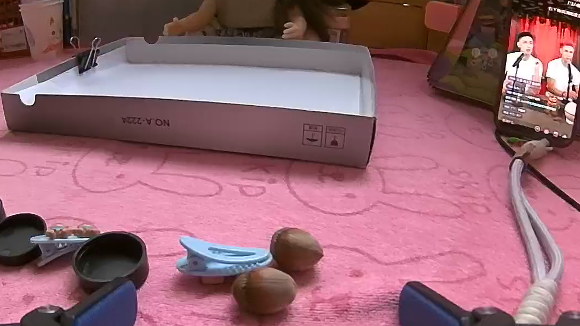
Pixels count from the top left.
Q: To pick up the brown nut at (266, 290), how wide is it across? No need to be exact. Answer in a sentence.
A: The estimated width of the brown nut at (266, 290) is 2 centimeters.
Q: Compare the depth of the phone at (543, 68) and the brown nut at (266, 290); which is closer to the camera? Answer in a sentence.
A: Measured from the camera, the closer of the phone at (543, 68) and the brown nut at (266, 290) is the brown nut.
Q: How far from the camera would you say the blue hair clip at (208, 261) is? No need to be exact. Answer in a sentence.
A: From where the picture was taken, the blue hair clip at (208, 261) is about 16 centimeters away.
